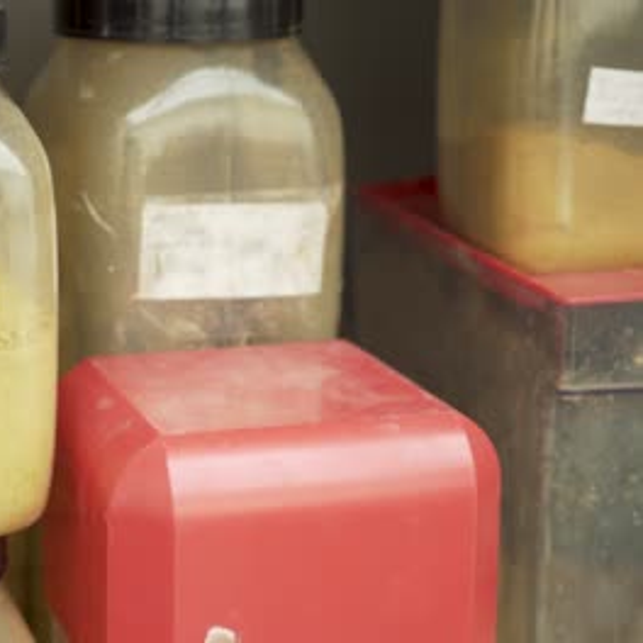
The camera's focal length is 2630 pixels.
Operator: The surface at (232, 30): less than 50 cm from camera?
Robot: no
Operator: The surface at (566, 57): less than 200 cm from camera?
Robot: yes
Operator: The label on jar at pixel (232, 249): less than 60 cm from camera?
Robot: no
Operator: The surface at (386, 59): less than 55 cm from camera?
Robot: no
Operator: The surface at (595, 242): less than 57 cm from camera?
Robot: no
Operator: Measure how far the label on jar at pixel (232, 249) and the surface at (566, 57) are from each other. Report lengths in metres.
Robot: 0.160 m
